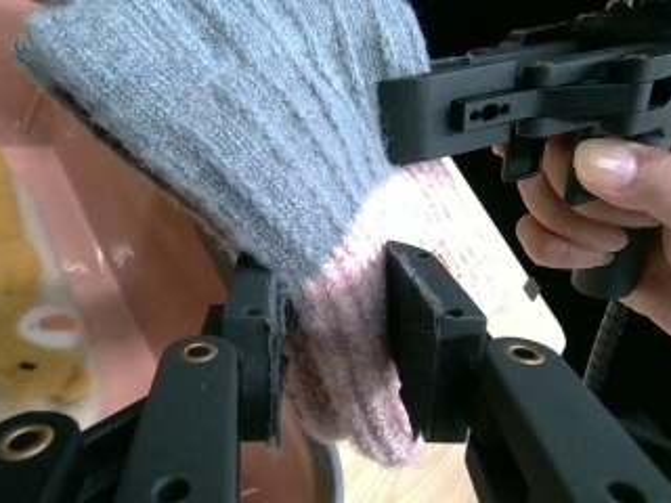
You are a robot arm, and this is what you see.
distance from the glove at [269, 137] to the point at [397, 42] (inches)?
roughly 2.5in

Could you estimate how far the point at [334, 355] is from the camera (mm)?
I'd estimate 93mm.

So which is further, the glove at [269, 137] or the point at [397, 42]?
The point at [397, 42] is more distant.

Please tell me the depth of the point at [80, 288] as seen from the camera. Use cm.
Roughly 22.7cm from the viewpoint.

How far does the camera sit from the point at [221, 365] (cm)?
Estimated at 6.4cm.

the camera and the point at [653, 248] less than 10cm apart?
No

